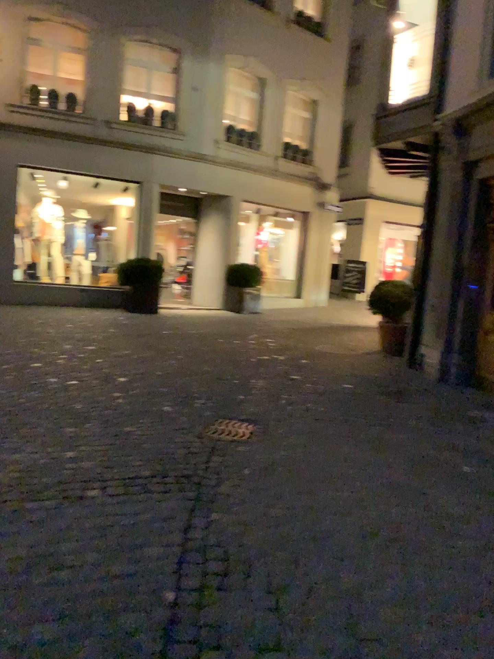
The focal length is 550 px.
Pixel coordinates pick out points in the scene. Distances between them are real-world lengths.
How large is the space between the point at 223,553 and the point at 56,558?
727 mm

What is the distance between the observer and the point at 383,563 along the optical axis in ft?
8.13

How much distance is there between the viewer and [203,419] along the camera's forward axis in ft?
15.0

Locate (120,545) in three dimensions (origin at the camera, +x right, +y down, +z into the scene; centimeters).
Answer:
(-57, 101, 248)

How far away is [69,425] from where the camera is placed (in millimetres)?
4012

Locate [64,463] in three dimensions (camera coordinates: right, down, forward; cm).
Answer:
(-111, 86, 333)

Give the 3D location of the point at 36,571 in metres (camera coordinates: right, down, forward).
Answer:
(-0.85, 1.01, 2.21)

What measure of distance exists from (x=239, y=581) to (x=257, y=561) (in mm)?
179

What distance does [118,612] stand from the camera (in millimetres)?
2025

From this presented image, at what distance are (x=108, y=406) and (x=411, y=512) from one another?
2.62 m

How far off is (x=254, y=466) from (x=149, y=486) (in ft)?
2.53

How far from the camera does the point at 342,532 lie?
9.02 ft

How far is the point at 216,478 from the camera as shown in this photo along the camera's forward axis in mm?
3354

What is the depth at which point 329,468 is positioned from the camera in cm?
362

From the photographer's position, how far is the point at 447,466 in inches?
148

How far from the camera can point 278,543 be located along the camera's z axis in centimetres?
261
